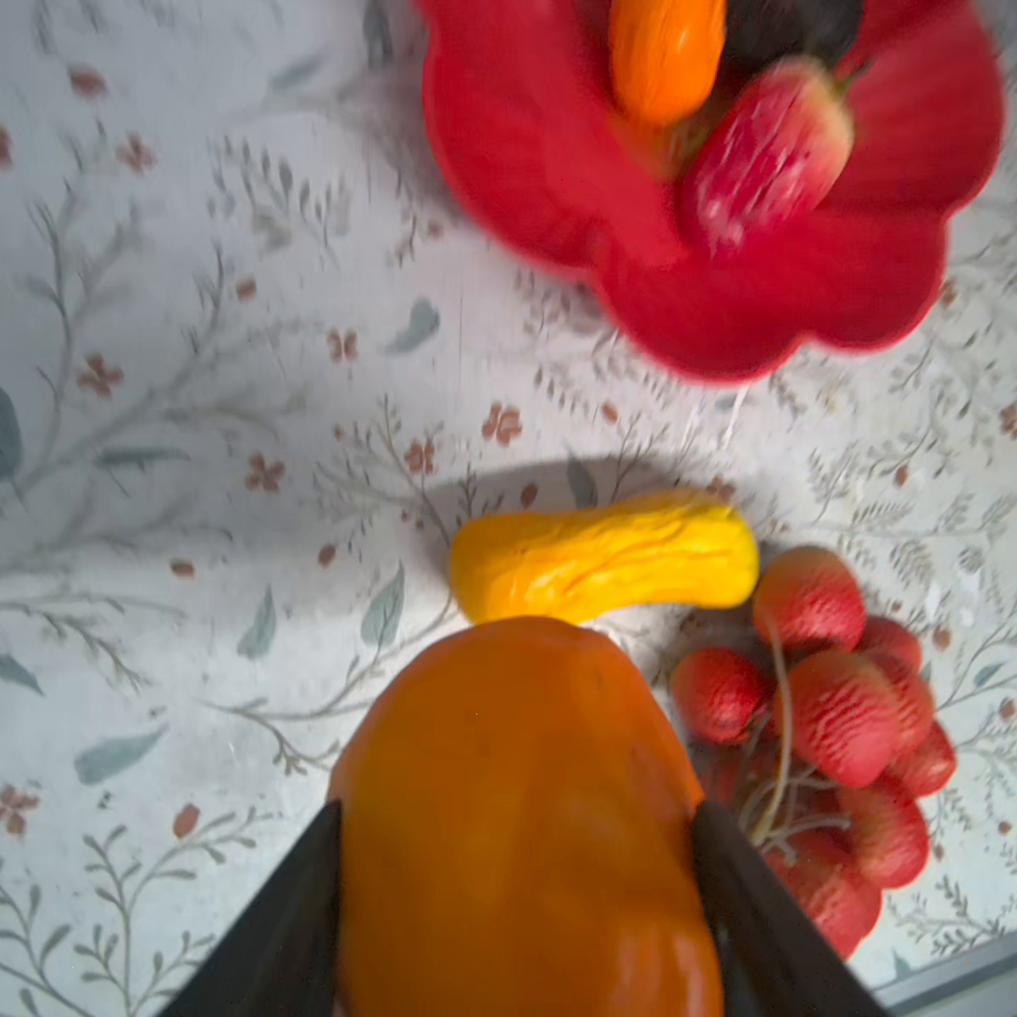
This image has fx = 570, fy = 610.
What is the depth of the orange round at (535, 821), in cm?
8.3
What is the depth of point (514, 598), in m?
0.194
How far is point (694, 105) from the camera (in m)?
0.231
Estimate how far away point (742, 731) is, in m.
0.221
